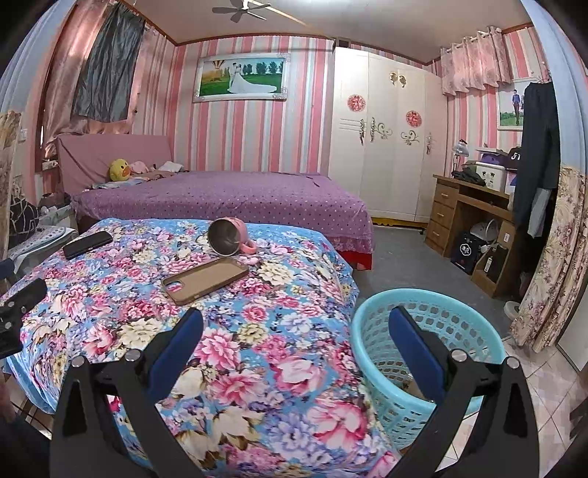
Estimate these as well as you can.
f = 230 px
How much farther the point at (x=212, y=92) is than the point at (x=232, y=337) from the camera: 2.3 m.
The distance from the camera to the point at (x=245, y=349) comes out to 0.2 m.
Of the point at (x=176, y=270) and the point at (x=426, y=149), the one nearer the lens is the point at (x=176, y=270).
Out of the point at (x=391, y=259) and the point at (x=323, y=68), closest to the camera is the point at (x=391, y=259).
